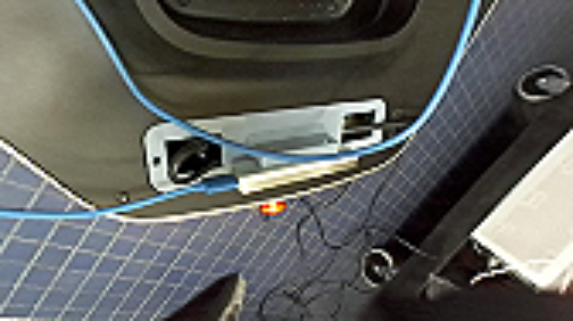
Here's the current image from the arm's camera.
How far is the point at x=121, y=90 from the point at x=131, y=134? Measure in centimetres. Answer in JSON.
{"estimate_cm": 2.9}
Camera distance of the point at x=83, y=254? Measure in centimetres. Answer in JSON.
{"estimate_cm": 58.5}
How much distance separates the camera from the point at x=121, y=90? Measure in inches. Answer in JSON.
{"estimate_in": 7.4}
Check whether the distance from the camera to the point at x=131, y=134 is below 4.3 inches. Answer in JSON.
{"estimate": false}
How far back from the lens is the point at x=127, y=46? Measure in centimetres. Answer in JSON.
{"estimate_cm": 17.8}
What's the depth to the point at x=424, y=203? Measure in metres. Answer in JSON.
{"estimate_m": 1.083}
